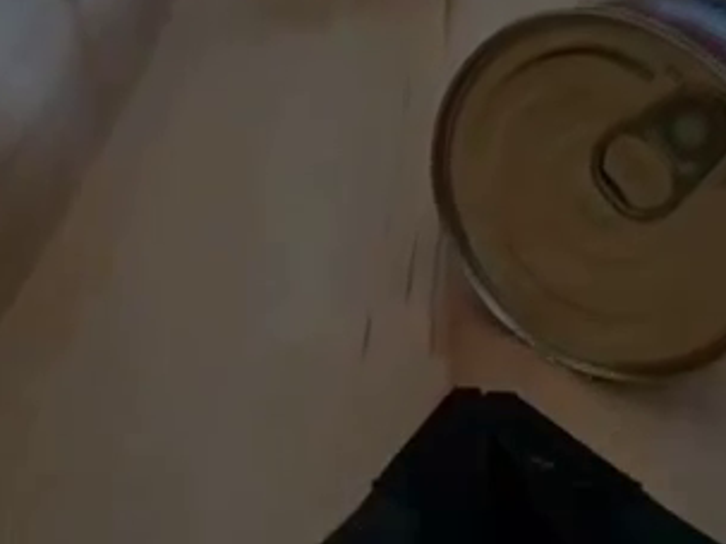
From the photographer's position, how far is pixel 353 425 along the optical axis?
18.0 centimetres

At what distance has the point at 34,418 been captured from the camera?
18.0 centimetres

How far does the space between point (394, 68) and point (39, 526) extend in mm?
209

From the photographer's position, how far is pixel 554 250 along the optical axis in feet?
0.593

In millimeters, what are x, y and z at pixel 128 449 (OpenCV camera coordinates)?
(-51, 39, 174)

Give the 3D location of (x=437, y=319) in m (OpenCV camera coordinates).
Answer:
(0.020, 0.013, 0.204)

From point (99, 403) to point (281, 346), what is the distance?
4.4 cm

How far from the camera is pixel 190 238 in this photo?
0.227 meters

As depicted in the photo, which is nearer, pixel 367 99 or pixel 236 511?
pixel 236 511

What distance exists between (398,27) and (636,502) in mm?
287

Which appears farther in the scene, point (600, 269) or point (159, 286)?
point (159, 286)

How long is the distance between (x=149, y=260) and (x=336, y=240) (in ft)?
0.171

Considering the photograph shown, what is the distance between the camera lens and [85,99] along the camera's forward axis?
281mm

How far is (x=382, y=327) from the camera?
0.203m

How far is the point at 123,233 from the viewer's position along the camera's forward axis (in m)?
0.228

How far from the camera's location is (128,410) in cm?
18.2

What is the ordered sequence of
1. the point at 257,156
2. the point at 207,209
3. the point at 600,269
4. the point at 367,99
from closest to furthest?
the point at 600,269
the point at 207,209
the point at 257,156
the point at 367,99

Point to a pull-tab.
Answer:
(664,142)
